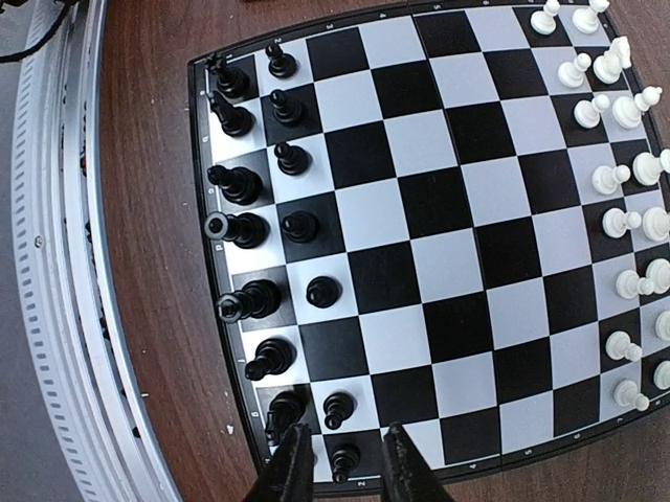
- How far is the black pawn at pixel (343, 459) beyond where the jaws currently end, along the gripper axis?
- Close to 1.7 inches.
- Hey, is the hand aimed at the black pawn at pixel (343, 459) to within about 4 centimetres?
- No.
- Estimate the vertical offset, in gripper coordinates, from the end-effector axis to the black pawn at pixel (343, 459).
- Move 3.2 inches down.
